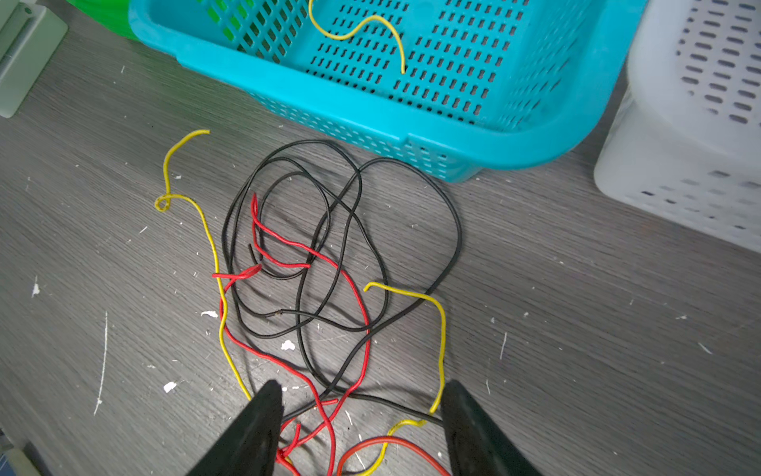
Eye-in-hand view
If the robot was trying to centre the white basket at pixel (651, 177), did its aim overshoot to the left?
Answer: yes
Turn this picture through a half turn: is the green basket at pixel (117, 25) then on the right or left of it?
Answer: right
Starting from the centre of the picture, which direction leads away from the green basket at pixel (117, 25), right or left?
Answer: right
